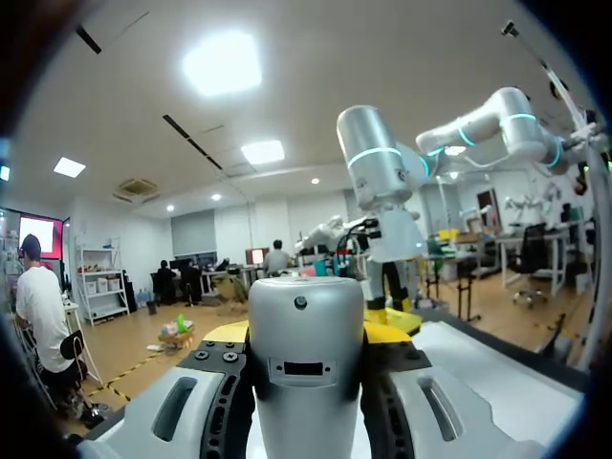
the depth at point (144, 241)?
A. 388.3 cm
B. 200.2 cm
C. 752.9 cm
A
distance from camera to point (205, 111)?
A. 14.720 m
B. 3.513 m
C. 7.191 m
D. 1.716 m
D
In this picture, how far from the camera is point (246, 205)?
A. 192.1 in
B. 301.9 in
A
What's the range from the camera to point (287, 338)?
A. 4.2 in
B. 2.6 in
B
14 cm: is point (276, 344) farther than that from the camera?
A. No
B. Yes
A
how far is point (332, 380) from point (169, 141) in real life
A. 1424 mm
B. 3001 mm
B
